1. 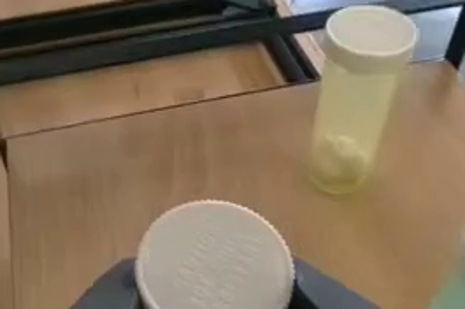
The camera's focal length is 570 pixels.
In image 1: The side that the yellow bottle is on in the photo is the right.
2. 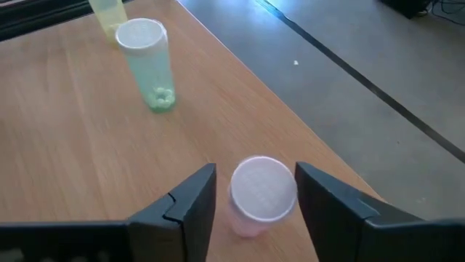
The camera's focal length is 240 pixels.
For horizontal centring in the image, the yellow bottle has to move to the right.
